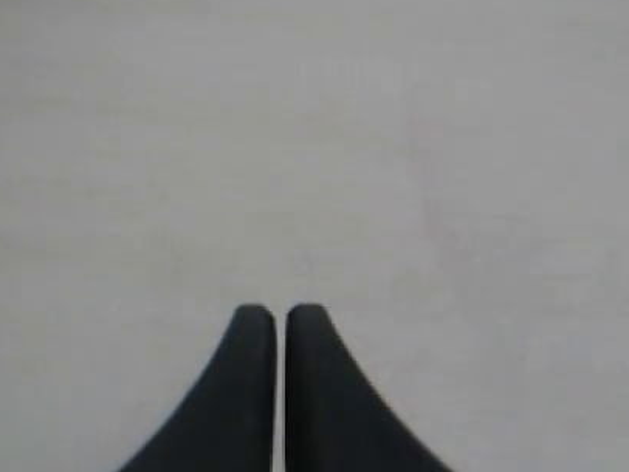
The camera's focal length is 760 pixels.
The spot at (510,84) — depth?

In camera coordinates, the spot at (510,84) has a depth of 47.4 cm.

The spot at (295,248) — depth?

In camera coordinates, the spot at (295,248) has a depth of 40.2 cm.

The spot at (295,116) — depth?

In camera coordinates, the spot at (295,116) has a depth of 44.0 cm.

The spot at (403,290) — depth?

In camera coordinates, the spot at (403,290) has a depth of 40.0 cm.

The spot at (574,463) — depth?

In camera coordinates, the spot at (574,463) has a depth of 37.2 cm.

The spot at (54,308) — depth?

In camera coordinates, the spot at (54,308) has a depth of 36.9 cm.

